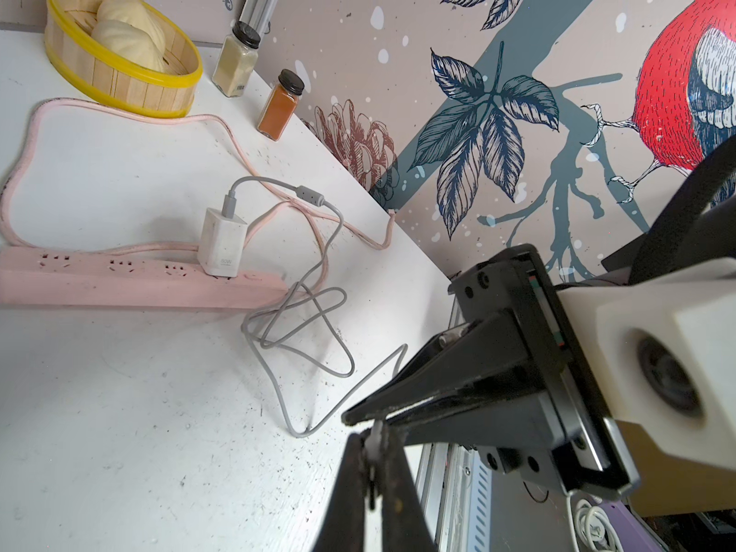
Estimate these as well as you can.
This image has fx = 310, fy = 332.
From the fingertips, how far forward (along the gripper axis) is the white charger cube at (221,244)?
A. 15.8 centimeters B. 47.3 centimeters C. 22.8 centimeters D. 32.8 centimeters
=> C.
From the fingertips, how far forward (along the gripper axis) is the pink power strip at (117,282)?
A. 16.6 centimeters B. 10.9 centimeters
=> A.
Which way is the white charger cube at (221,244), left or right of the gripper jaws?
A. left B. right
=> A.
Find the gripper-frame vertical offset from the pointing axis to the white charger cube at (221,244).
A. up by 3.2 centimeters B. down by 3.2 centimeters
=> B.
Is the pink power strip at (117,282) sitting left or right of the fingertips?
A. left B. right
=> A.
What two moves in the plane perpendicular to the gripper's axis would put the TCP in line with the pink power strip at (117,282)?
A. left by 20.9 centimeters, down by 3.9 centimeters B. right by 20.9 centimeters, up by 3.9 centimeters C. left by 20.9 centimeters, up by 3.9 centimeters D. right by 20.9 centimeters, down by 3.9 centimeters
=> A.
